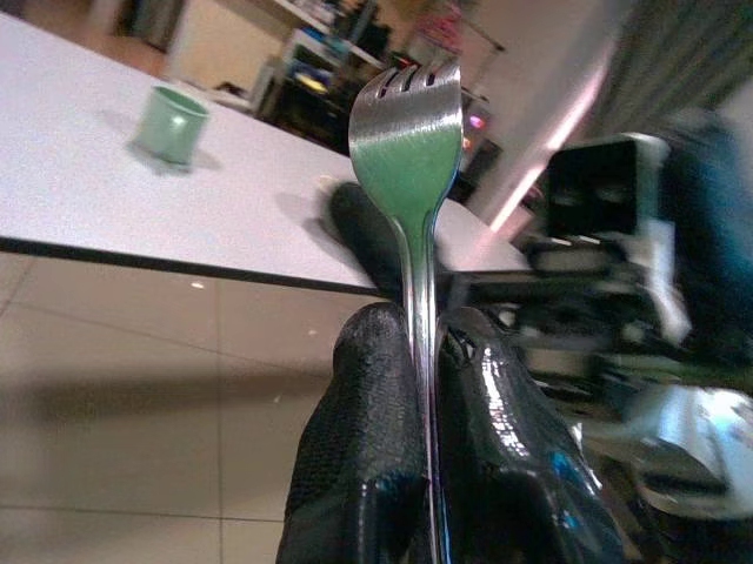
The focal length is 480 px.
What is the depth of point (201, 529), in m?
0.95
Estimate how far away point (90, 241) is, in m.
0.40
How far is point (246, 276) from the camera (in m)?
0.51
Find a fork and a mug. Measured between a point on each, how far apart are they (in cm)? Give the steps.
Fork: pixel (406, 116), depth: about 11.2 cm
Mug: pixel (173, 118), depth: about 56.7 cm
Difference in the image plane: about 29.8 cm
Depth difference = 56.7 - 11.2 = 45.5 cm
Total distance = sqrt(difference in the image plane^2 + depth difference^2) = sqrt(29.8^2 + 45.5^2) = 54.4 cm
